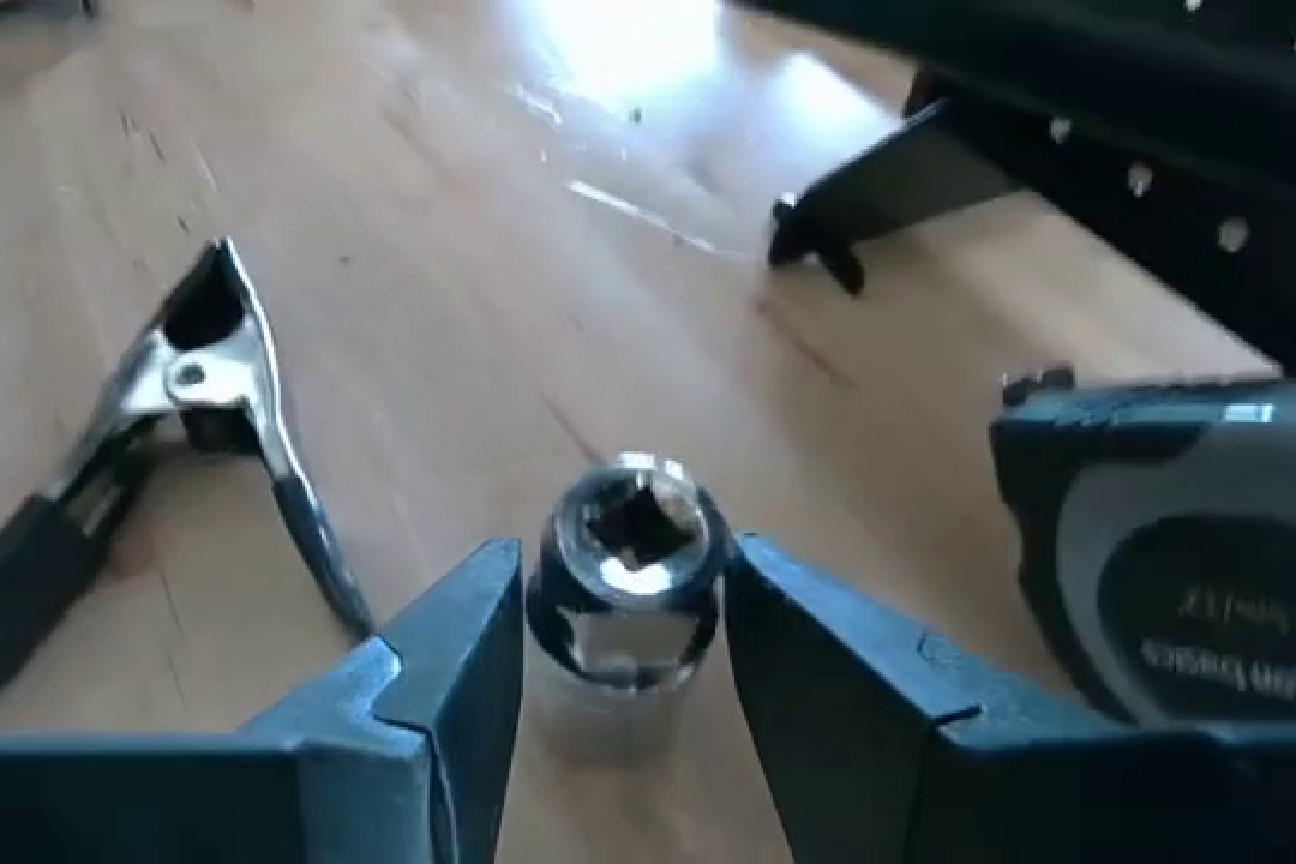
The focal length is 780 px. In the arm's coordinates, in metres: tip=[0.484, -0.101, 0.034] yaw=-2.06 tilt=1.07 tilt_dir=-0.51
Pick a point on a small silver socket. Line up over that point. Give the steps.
Small silver socket: pixel (618, 577)
Spot straight below the gripper: (631, 568)
Offset right in the picture ≈ -0.004 m
Offset up in the picture ≈ -0.010 m
Picture right, in the arm's axes = (cos(yaw), sin(yaw)) = (cos(-2.06), sin(-2.06)) = (-0.470, -0.883)
Picture up, in the arm's axes = (-sin(yaw), cos(yaw)) = (0.883, -0.470)
Move = offset right * picture right + offset up * picture up = -0.004 * (-0.470, -0.883) + (-0.010) * (0.883, -0.470) = (-0.007, 0.008) m
New position = tip + move = (0.484, -0.101) + (-0.007, 0.008) = (0.477, -0.093) m
Distance to move = sqrt((-0.007)^2 + 0.008^2) = 0.011 m
Lined up already (within 0.02 m)? 0.011 < 0.02, so yes
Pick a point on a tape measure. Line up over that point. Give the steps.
Tape measure: pixel (1170, 565)
Spot straight below the gripper: (631, 568)
Offset right in the picture ≈ 0.069 m
Offset up in the picture ≈ -0.005 m
Picture right, in the arm's axes = (cos(yaw), sin(yaw)) = (cos(-2.06), sin(-2.06)) = (-0.470, -0.883)
Picture up, in the arm's axes = (-sin(yaw), cos(yaw)) = (0.883, -0.470)
Move = offset right * picture right + offset up * picture up = 0.069 * (-0.470, -0.883) + (-0.005) * (0.883, -0.470) = (-0.037, -0.059) m
New position = tip + move = (0.484, -0.101) + (-0.037, -0.059) = (0.447, -0.160) m
Distance to move = sqrt((-0.037)^2 + (-0.059)^2) = 0.070 m
Lined up already (within 0.02 m)? 0.070 >= 0.02, so no
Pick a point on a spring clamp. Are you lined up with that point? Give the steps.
Spring clamp: pixel (133, 469)
Spot straight below the gripper: (631, 568)
Offset right in the picture ≈ -0.095 m
Offset up in the picture ≈ 0.038 m
Picture right, in the arm's axes = (cos(yaw), sin(yaw)) = (cos(-2.06), sin(-2.06)) = (-0.470, -0.883)
Picture up, in the arm's axes = (-sin(yaw), cos(yaw)) = (0.883, -0.470)
Move = offset right * picture right + offset up * picture up = -0.095 * (-0.470, -0.883) + 0.038 * (0.883, -0.470) = (0.078, 0.066) m
New position = tip + move = (0.484, -0.101) + (0.078, 0.066) = (0.562, -0.035) m
Distance to move = sqrt(0.078^2 + 0.066^2) = 0.102 m
Lined up (within 0.02 m)? 0.102 >= 0.02, so no
